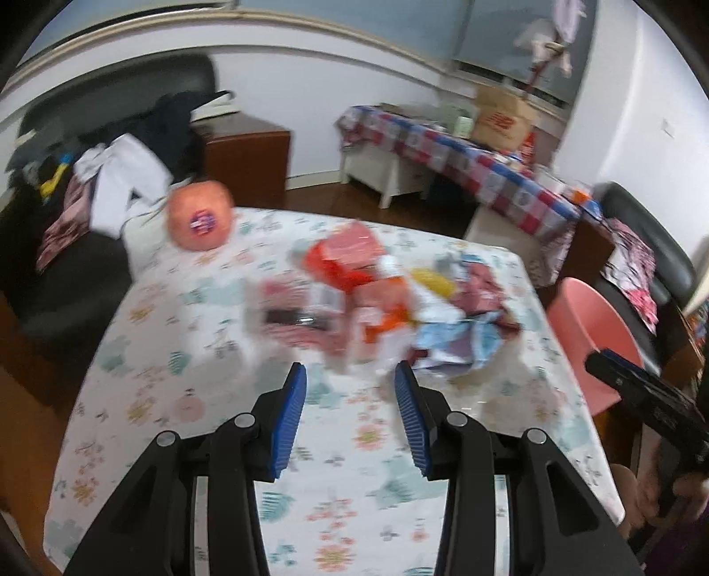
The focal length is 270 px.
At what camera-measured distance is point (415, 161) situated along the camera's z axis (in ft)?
3.89

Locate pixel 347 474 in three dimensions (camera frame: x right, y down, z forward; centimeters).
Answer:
(-0.3, 11.5, 15.5)

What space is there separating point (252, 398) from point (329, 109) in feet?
5.03

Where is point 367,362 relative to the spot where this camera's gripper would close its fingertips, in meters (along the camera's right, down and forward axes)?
(0.012, 0.014, 0.084)

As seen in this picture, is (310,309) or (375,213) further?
(375,213)

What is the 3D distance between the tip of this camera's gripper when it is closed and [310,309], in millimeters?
71

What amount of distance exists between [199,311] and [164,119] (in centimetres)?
61.6

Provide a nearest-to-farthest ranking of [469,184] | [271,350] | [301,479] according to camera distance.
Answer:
[301,479]
[271,350]
[469,184]

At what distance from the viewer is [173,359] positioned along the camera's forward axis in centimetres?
18.2

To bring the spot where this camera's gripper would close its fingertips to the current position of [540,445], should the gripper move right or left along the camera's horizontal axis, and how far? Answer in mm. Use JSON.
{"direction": "right", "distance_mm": 56}

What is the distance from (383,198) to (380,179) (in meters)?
0.11

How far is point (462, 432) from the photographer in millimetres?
69

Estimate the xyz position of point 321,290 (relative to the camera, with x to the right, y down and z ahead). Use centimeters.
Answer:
(-2.3, -0.8, 19.5)

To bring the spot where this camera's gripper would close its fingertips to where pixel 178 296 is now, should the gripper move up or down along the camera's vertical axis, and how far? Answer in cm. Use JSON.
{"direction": "up", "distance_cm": 3.9}

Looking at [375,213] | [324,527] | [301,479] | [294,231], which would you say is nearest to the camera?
[324,527]

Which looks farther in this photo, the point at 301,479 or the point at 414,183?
the point at 414,183

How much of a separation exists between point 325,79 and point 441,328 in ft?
4.82

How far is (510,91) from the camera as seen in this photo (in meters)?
1.18

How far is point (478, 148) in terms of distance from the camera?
3.474ft

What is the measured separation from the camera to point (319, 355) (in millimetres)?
218

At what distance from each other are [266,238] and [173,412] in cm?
21.9

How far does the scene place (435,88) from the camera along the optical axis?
151.2 centimetres

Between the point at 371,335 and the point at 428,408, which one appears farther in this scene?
the point at 371,335

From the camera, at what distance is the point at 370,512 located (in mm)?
138

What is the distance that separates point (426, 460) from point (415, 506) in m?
0.12

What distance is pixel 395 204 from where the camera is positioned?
1569 mm

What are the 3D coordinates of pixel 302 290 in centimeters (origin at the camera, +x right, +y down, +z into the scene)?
(-3.6, -0.7, 19.3)
